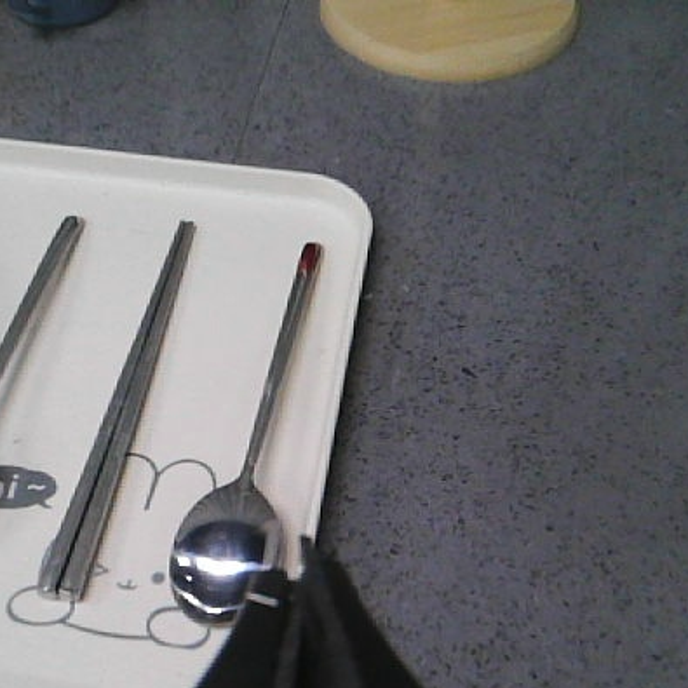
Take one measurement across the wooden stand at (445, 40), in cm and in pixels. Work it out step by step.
Real size ≈ 12.9 cm
Edges: (335, 40), (568, 40)
Size in pixels = 568 - 335 = 233 px
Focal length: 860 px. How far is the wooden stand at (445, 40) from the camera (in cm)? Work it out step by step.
Distance from the camera = focal length * real size / size in pixels = 860 * 12.9 / 233 = 47.6 cm
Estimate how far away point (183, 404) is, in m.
0.33
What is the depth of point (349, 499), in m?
0.31
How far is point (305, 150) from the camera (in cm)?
43.3
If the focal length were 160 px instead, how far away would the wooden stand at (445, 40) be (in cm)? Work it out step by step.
Distance from the camera = focal length * real size / size in pixels = 160 * 12.9 / 233 = 8.9 cm
